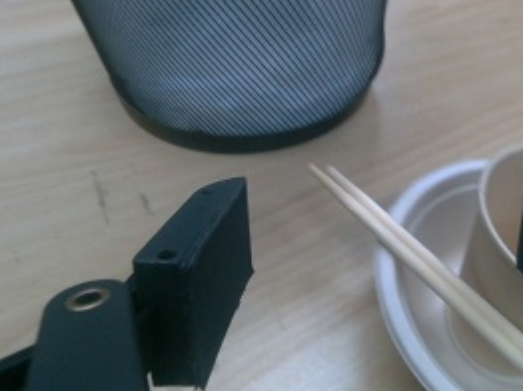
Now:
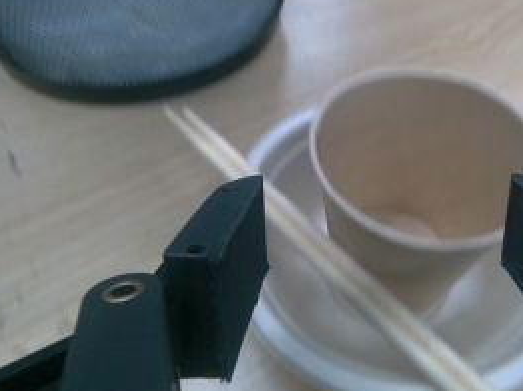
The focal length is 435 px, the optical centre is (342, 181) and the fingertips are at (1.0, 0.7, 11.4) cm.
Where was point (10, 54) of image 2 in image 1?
[137, 104]
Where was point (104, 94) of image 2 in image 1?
[223, 144]
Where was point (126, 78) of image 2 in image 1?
[245, 130]
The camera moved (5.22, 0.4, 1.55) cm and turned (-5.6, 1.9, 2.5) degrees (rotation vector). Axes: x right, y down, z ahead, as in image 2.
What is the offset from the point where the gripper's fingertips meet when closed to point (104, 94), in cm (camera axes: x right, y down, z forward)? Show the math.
In image 1: (223, 144)
Lens distortion: small
Corrected for the turn = (223, 144) rotated by (5.6, -1.9, -2.5) degrees = (203, 106)
Disparity in x = 203 - 104 = 99 px
Pixels from centre = 203 - 342 = -139 px
Depth = (focal length * move right - pixels from centre * move ahead) / disparity = (435 * 5.22 - (-139) * 1.55) / 99 = (2270.7 - (-215.45)) / 99 = 2486.15 / 99 = 25.1 cm
Right of the camera = (x - centre x) * depth / focal length = (104 - 342) * 25.1 / 435 = -13.7 cm
Down from the camera = (y - centre y) * depth / focal length = (94 - 181) * 25.1 / 435 = -5.0 cm
From the fingertips = (right, down, depth) - fingertips = (-13.7, -5.0, 25.1) - (1.0, 0.7, 11.4) = (-14.7, -5.7, 13.7) cm
Between the fingers? no
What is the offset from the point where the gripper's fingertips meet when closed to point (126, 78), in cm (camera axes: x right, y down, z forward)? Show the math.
In image 1: (245, 130)
Lens distortion: small
Corrected for the turn = (245, 130) rotated by (5.6, -1.9, -2.5) degrees = (225, 90)
Disparity in x = 225 - 126 = 99 px
Pixels from centre = 225 - 342 = -117 px
Depth = (focal length * move right - pixels from centre * move ahead) / disparity = (435 * 5.22 - (-117) * 1.55) / 99 = (2270.7 - (-181.35)) / 99 = 2452.05 / 99 = 24.8 cm
Right of the camera = (x - centre x) * depth / focal length = (126 - 342) * 24.8 / 435 = -12.3 cm
Down from the camera = (y - centre y) * depth / focal length = (78 - 181) * 24.8 / 435 = -5.9 cm
From the fingertips = (right, down, depth) - fingertips = (-12.3, -5.9, 24.8) - (1.0, 0.7, 11.4) = (-13.3, -6.6, 13.4) cm
Between the fingers? no
